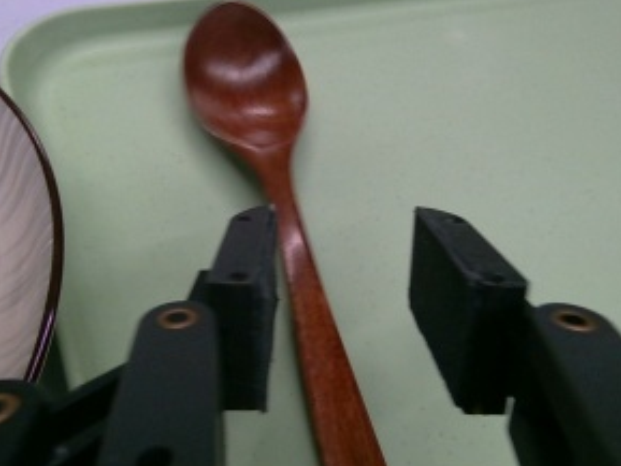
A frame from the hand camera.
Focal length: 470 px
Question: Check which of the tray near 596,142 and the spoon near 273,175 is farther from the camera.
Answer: The tray sits farther back.

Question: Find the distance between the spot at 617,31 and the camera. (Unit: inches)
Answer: The camera is 10.0 in from the spot at 617,31.

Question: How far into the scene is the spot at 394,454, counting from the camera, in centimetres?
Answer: Close to 11.4 cm.

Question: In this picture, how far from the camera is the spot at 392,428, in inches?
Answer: Close to 4.6 in.

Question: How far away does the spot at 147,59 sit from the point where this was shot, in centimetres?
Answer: The spot at 147,59 sits about 17.7 cm away.

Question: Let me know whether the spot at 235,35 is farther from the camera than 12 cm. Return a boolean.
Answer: True

